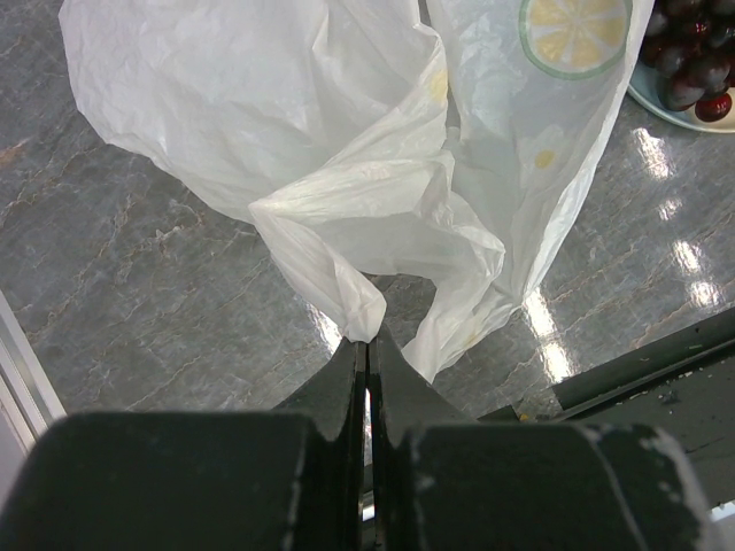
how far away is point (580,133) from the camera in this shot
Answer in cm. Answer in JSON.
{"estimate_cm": 23.0}
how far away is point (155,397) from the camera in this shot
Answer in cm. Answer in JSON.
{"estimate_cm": 34.1}
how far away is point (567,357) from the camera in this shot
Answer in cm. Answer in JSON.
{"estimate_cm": 35.1}
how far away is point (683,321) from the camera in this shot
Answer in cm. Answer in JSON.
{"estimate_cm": 35.2}
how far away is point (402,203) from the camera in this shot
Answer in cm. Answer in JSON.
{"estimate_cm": 17.5}
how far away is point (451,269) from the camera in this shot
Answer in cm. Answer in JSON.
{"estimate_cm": 18.4}
